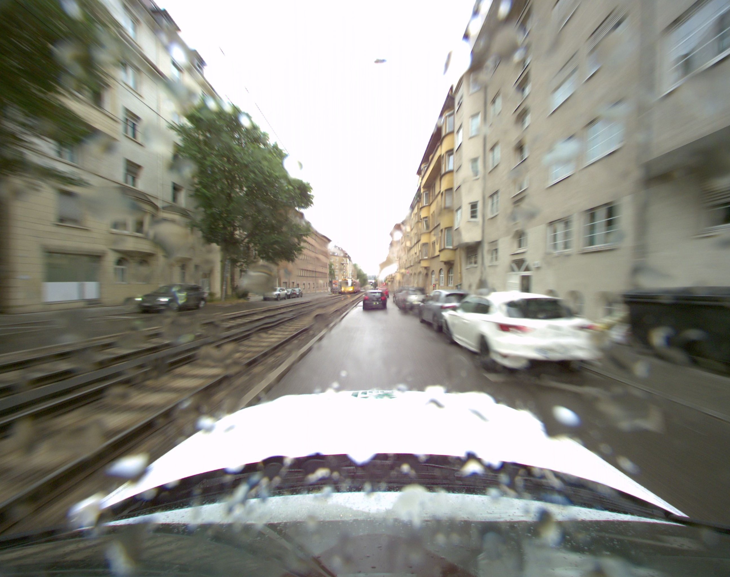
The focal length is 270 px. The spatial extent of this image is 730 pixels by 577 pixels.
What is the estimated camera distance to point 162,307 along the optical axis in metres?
15.2

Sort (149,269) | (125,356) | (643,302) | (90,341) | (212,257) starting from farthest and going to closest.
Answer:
1. (212,257)
2. (149,269)
3. (90,341)
4. (125,356)
5. (643,302)

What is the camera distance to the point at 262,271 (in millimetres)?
39637

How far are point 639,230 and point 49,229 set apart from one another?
23842 millimetres

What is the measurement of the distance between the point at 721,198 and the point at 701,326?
2.74 m

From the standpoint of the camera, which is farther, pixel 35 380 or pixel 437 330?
pixel 437 330

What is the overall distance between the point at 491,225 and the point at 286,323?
40.5ft

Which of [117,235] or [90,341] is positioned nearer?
[90,341]

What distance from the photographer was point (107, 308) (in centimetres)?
1639

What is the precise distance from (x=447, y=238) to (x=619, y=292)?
18.0m

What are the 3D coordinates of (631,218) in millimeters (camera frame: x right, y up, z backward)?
(6806, 1752, -7126)

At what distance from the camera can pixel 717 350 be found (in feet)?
14.6

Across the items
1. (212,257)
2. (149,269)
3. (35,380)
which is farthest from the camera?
(212,257)

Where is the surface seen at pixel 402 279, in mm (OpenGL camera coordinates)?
(7592, 1819, -64130)

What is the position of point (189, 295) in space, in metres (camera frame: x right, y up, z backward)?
(-11.54, -0.58, -17.42)

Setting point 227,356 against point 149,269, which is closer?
point 227,356

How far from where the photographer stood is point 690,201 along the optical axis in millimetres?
5784

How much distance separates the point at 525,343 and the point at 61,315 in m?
19.2

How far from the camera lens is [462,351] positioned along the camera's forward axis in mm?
6490

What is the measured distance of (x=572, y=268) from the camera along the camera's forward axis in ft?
30.1

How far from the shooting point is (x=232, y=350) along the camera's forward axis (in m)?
7.04

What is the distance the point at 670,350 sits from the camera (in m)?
5.22

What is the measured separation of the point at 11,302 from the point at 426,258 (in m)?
31.4
